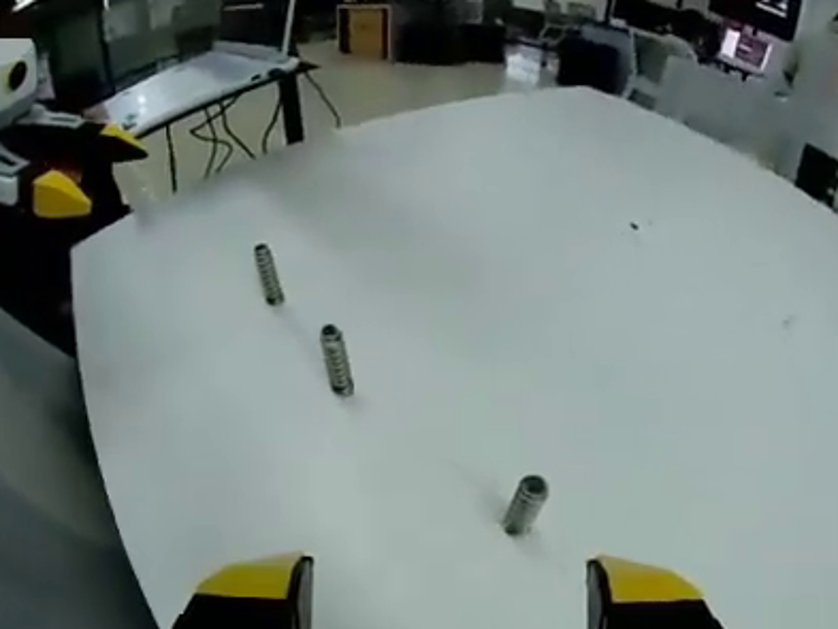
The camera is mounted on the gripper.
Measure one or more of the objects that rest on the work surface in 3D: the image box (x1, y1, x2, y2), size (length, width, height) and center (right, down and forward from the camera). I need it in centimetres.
1. metal spring: [501, 475, 548, 535]; [1.5, 1.0, 5.7]; [5.5, 10.4, 22.0] cm
2. metal spring: [320, 324, 354, 397]; [1.6, 1.0, 5.5]; [-5.5, 3.4, 30.1] cm

